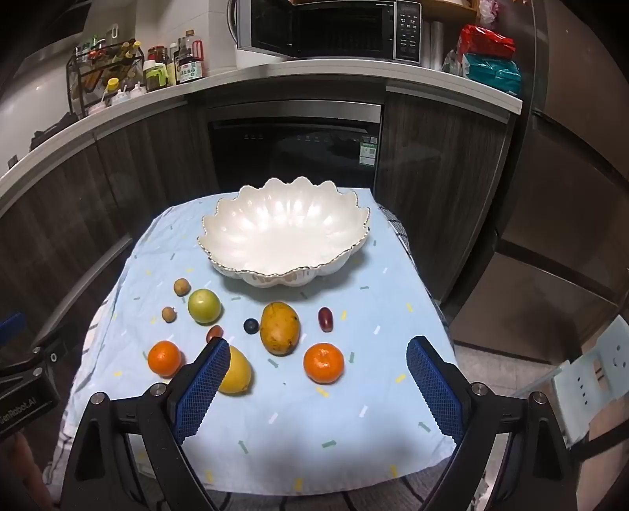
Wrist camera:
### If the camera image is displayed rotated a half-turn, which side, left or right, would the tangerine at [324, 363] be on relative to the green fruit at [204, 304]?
left

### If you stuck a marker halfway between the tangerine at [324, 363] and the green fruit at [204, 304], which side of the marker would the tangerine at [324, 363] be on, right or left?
right

